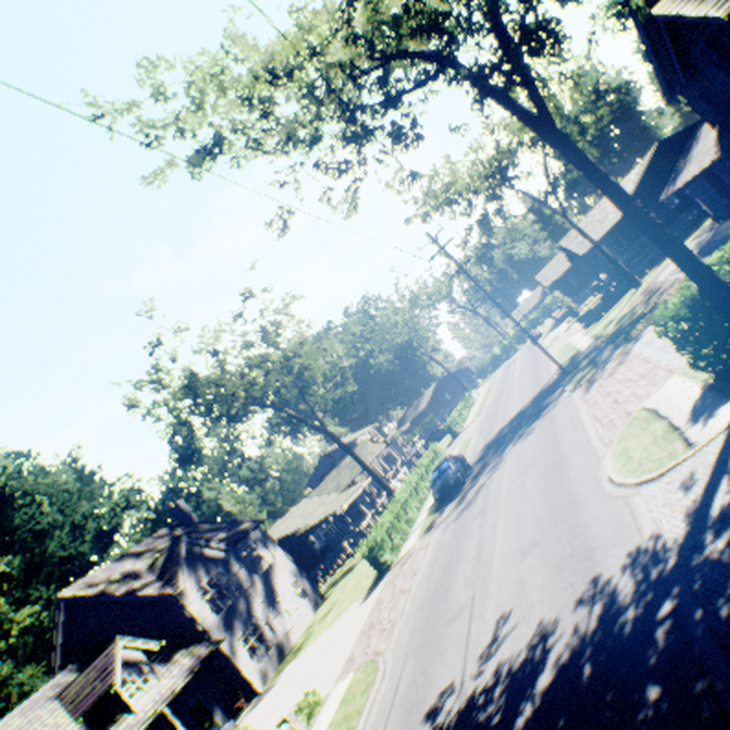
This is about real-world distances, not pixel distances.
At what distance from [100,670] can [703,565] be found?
2824cm

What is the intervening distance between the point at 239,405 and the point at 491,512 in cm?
2504

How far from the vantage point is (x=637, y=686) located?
8.00 m

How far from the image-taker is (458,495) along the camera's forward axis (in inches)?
1251

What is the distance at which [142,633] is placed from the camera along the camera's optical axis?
3489 centimetres

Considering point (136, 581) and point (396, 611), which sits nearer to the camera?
point (396, 611)

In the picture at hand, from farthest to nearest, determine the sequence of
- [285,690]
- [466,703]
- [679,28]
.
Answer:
[285,690]
[679,28]
[466,703]

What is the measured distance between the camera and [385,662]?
18647 mm

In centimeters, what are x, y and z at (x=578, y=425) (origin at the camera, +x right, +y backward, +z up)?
(833, -2223, -228)

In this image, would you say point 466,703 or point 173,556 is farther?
point 173,556

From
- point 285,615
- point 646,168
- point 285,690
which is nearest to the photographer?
point 285,690

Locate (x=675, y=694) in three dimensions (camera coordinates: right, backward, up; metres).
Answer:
(3.88, -7.28, -4.04)

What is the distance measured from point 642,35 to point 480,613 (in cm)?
2302

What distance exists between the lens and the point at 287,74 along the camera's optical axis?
1501 cm

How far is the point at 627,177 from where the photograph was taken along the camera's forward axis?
4932cm

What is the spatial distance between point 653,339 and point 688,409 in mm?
10595

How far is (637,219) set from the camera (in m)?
13.6

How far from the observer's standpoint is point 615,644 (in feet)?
30.1

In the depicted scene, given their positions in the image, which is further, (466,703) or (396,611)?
(396,611)

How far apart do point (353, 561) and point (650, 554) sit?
126 feet

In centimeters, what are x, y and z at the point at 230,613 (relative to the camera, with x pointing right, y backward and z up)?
(-732, -3584, -1387)

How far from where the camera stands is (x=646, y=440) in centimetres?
1464

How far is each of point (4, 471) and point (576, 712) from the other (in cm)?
7185
